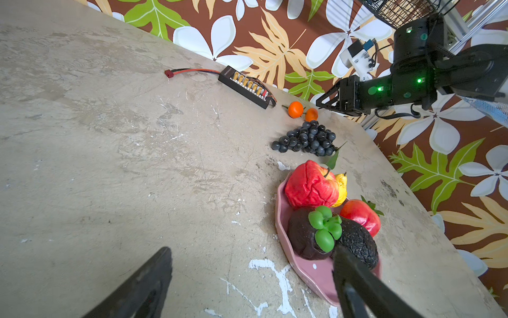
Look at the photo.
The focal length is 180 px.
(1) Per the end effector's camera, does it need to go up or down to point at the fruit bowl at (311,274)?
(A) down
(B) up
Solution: (A)
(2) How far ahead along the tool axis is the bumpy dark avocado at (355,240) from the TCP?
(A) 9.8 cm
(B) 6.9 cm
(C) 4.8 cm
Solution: (A)
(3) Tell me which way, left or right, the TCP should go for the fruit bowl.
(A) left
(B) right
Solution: (B)
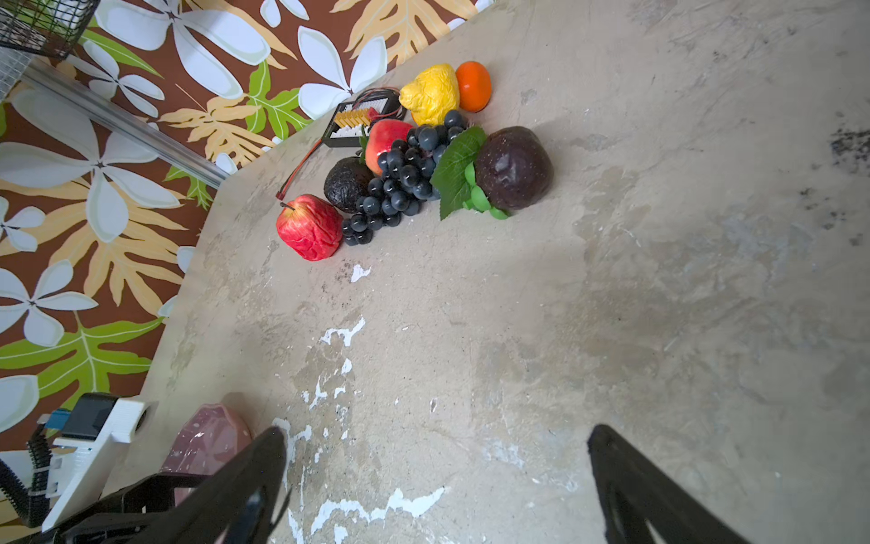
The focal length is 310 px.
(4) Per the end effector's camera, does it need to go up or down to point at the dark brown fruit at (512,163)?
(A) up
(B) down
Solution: (A)
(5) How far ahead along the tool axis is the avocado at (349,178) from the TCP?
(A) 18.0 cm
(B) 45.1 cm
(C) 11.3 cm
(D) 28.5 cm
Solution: (D)
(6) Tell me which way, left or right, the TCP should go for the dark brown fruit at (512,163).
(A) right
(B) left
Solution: (A)
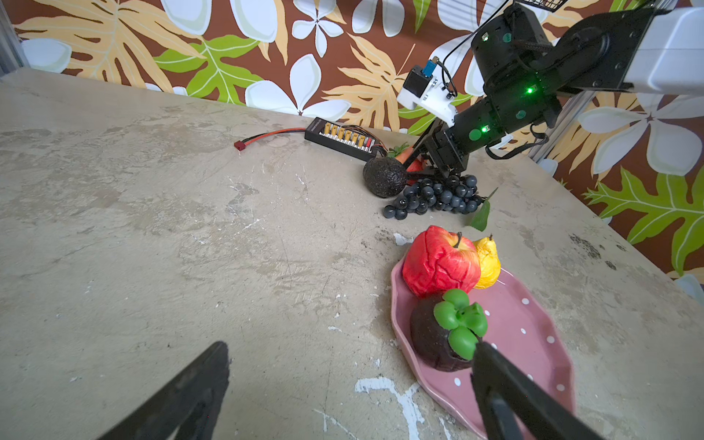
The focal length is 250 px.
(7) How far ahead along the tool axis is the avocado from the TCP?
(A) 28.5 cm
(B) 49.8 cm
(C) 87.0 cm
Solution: (A)
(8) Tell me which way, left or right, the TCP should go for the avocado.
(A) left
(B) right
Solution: (B)
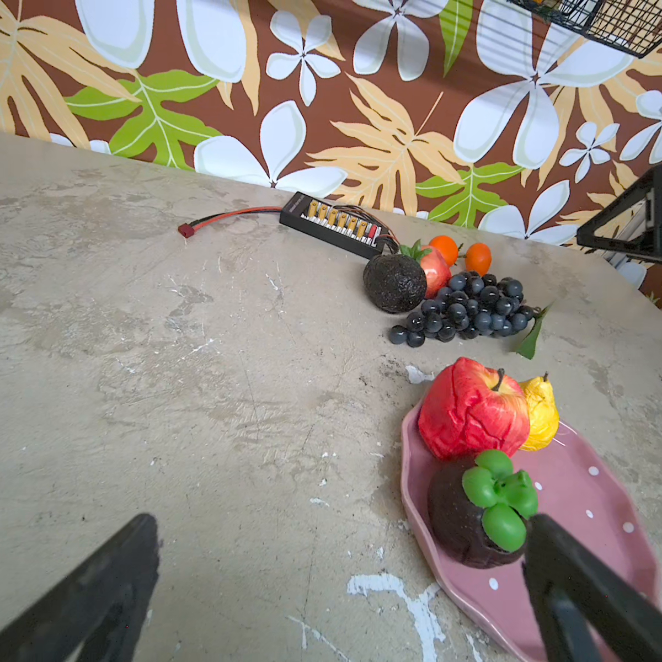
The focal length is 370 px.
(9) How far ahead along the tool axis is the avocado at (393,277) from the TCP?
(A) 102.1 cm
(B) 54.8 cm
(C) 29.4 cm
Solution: (C)
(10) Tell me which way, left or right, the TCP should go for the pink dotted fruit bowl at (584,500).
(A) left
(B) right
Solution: (B)
